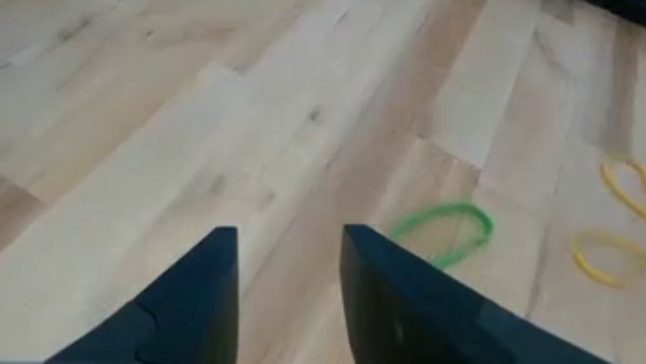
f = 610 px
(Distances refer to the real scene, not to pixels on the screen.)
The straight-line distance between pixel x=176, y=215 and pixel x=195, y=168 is 0.033 m.
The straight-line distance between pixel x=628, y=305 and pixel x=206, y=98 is 0.257 m.
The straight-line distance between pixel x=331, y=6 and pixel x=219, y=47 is 0.113 m.
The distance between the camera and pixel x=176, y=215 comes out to 0.294 m.
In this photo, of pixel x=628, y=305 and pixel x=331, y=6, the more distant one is pixel x=331, y=6.
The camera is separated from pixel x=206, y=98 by 0.354 m.
